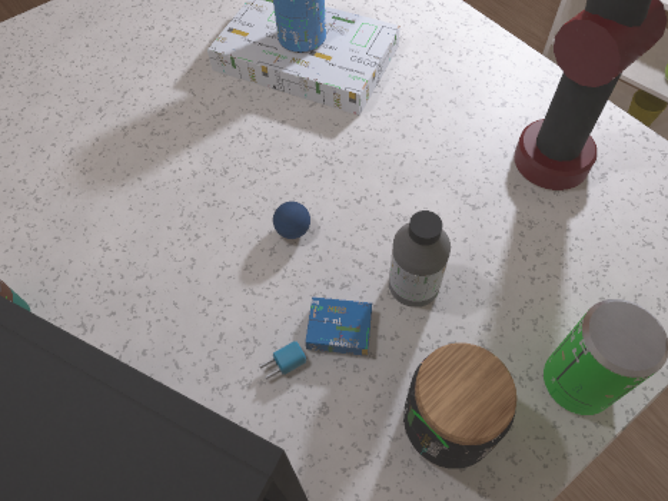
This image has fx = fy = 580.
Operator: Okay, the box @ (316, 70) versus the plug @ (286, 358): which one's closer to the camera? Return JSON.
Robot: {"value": "plug"}
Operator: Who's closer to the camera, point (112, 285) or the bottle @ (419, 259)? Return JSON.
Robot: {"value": "bottle @ (419, 259)"}
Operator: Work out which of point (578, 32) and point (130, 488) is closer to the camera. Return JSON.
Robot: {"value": "point (130, 488)"}
